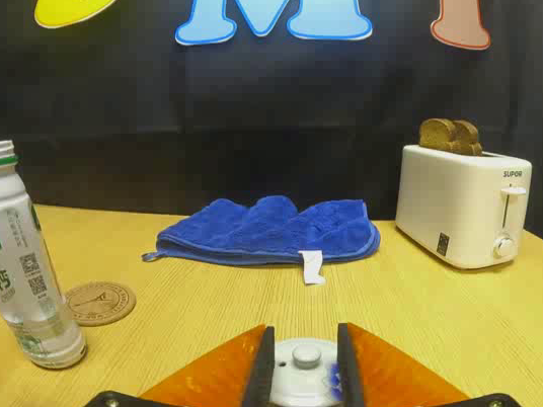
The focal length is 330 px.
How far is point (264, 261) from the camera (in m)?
0.385
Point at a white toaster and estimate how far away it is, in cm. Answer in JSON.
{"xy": [463, 193], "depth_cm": 37.1}
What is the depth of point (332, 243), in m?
0.422
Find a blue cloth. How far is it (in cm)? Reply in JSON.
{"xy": [233, 234], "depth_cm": 41.5}
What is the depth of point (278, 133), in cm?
61.5
